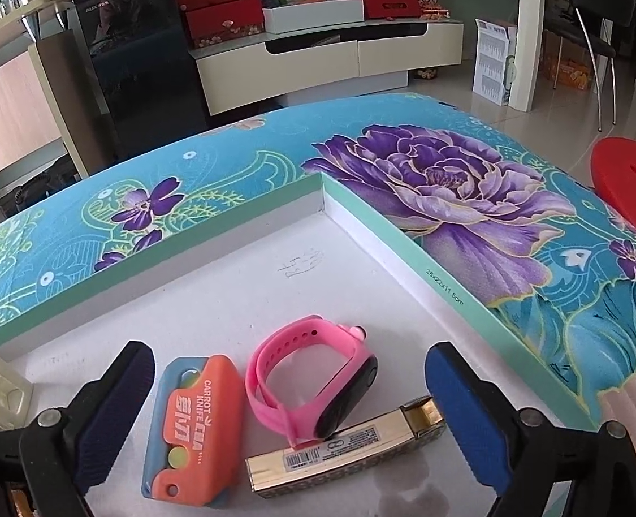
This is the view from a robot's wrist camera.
the surface at (489, 71) z distance from camera = 130.1 centimeters.
the surface at (430, 42) camera depth = 133.3 centimeters.
real distance the surface at (418, 223) to the surface at (383, 47) = 136.0 centimeters.
the surface at (426, 160) distance from viewpoint = 27.2 centimeters.
